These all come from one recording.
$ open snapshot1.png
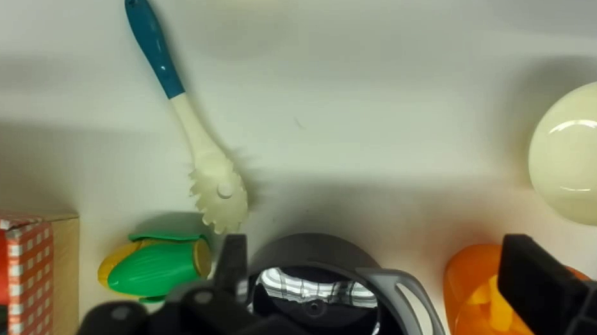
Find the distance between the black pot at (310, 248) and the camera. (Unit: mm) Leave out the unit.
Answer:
269
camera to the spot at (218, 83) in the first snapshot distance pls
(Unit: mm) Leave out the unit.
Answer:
310
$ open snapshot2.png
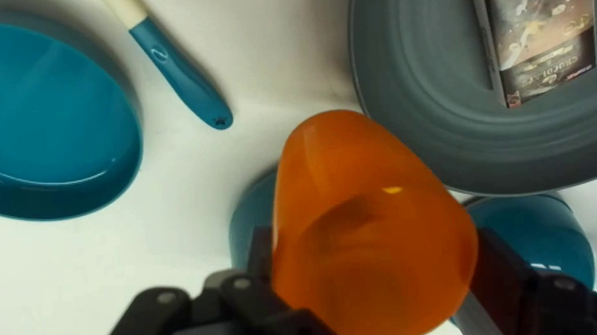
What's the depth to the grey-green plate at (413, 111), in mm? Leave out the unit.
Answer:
269
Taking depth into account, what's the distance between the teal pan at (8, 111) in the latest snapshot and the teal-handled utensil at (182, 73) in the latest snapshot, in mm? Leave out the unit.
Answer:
93
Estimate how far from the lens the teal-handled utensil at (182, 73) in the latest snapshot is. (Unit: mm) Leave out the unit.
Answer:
234
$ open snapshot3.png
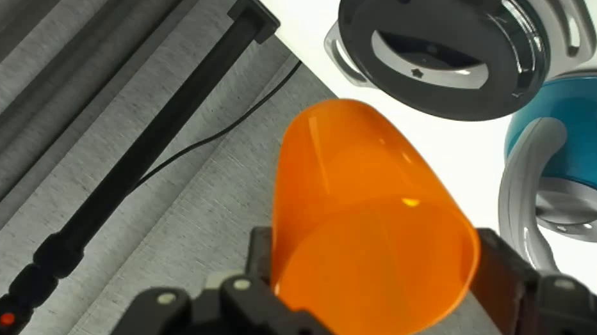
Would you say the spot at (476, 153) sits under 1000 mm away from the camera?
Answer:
Yes.
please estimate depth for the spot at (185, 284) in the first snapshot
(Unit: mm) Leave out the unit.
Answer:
114
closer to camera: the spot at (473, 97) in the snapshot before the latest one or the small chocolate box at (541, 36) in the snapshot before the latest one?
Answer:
small chocolate box at (541, 36) in the snapshot before the latest one
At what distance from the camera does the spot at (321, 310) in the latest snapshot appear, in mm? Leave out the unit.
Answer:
168
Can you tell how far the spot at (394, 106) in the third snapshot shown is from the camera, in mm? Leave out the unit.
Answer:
464
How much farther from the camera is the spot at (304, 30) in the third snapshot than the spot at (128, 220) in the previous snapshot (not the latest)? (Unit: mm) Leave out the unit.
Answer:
143
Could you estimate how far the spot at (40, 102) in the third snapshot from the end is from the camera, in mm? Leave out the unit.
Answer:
320
